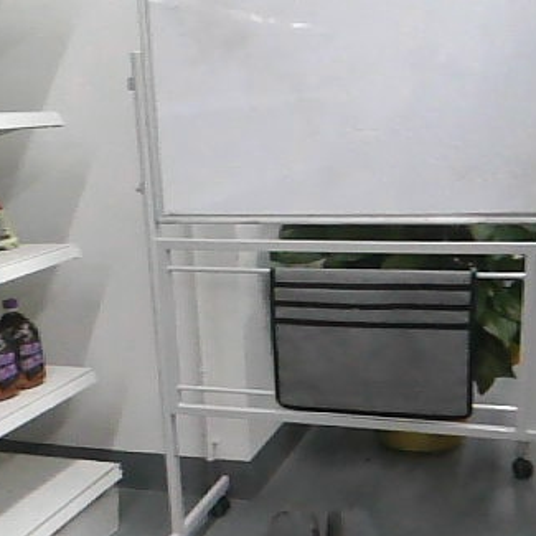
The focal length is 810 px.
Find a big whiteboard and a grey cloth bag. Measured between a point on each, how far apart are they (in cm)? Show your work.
Big whiteboard: pixel (299, 104), depth ≈ 148.5 cm
Grey cloth bag: pixel (370, 342), depth ≈ 158.1 cm
Gap in the image plane ≈ 45.0 cm
Depth gap = 158.1 − 148.5 = 9.6 cm
Straight-line distance = √(gap in the image plane² + depth gap²) = √(45.0² + 9.6²) = 46.0 cm
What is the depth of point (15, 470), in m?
2.045
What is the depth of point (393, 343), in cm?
156.9
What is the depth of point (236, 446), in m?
2.178
